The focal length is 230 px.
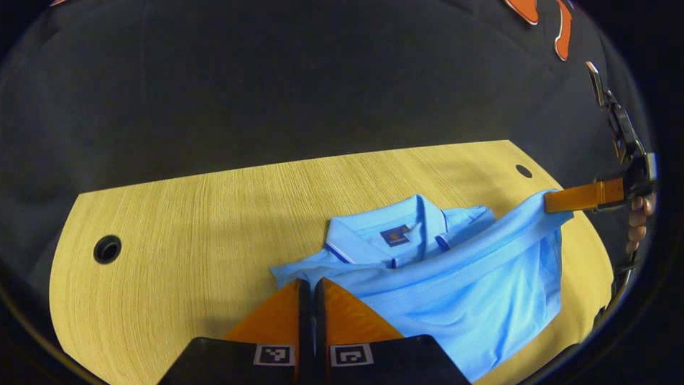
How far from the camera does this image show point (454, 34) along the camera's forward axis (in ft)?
0.750

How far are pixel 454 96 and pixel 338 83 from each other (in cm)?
22.6

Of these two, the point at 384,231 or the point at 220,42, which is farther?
the point at 384,231

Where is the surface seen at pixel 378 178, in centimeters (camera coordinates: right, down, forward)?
(6.1, -2.6, 38.0)

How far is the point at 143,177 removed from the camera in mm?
244

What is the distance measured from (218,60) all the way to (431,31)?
0.268 metres

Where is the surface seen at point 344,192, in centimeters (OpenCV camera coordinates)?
(0.4, -0.1, 34.7)

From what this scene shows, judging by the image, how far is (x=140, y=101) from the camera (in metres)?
0.157

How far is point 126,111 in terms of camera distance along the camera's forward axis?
0.155 metres

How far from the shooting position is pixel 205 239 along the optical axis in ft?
0.806

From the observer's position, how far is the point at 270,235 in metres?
0.271

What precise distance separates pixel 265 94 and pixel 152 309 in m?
0.309

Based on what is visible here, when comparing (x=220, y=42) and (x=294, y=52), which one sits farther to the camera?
(x=294, y=52)

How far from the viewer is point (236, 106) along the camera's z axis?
22.4cm

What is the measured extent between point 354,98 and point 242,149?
170mm

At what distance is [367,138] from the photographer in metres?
0.354

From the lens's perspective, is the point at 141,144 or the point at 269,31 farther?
the point at 141,144

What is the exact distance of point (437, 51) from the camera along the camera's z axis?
249 millimetres

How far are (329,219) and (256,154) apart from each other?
145mm

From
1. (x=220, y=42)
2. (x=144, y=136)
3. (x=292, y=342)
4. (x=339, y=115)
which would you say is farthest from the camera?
(x=339, y=115)

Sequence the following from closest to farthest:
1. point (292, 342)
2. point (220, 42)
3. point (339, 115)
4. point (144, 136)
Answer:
point (292, 342)
point (220, 42)
point (144, 136)
point (339, 115)

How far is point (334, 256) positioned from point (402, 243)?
0.091 meters

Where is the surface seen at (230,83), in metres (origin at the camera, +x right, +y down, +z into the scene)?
(-0.114, -0.131, 0.196)
